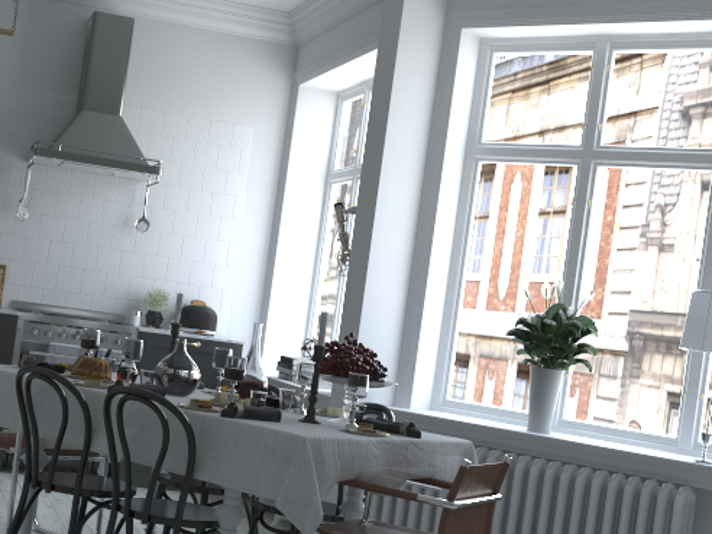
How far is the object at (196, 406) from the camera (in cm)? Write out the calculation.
Edges: (175, 403), (222, 408)
Actual size ~ 18.1 cm
Size in the image = sqrt((222 - 175)**2 + (408 - 403)**2) = 47 px
Focal length ~ 1280 px
Distance = focal length * actual size / size in the image = 1280 * 18.1 / 47 = 492.9 cm
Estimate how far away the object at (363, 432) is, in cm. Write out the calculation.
Edges: (344, 429), (387, 435)
Actual size ~ 16.3 cm
Size in the image = sqrt((387 - 344)**2 + (435 - 429)**2) = 43 px
Distance = focal length * actual size / size in the image = 1280 * 16.3 / 43 = 485.2 cm
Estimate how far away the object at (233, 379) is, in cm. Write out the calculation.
Edges: (238, 357), (231, 403)
Actual size ~ 17.8 cm
Size in the image = sqrt((238 - 231)**2 + (403 - 357)**2) = 47 px
Distance = focal length * actual size / size in the image = 1280 * 17.8 / 47 = 484.8 cm
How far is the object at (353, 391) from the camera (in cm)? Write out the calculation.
Edges: (359, 373), (349, 429)
Actual size ~ 22.1 cm
Size in the image = sqrt((359 - 349)**2 + (429 - 373)**2) = 57 px
Distance = focal length * actual size / size in the image = 1280 * 22.1 / 57 = 496.3 cm
